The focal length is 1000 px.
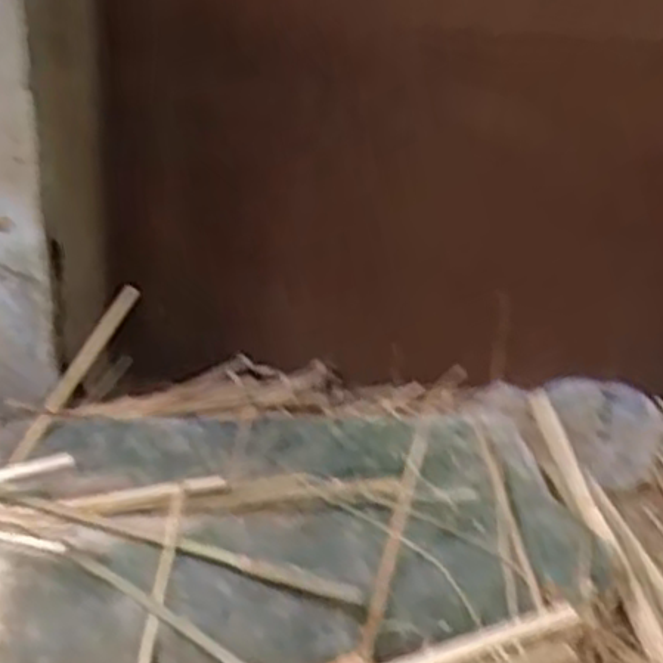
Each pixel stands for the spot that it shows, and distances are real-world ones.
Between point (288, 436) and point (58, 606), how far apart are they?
1.089 feet

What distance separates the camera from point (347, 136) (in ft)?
3.73

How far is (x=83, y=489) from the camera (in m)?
0.97

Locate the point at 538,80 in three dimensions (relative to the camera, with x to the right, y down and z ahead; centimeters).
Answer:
(22.9, -27.8, 115.0)

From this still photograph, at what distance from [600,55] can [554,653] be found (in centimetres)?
66.7

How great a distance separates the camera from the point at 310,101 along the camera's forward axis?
108.6 cm

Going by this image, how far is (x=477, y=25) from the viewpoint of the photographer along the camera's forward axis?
107.2cm

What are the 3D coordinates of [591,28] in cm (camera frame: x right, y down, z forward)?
(28.0, -32.6, 112.1)

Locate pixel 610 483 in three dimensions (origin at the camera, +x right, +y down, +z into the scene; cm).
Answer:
(34.2, 18.8, 123.7)

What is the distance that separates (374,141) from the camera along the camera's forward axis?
3.769 ft

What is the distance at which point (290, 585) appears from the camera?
0.87m

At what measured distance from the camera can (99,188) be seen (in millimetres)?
1178

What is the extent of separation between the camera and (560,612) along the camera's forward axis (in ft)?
2.75

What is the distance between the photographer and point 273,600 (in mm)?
870

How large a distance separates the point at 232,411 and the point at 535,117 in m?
0.50

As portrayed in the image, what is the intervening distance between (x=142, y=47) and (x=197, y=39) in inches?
2.37
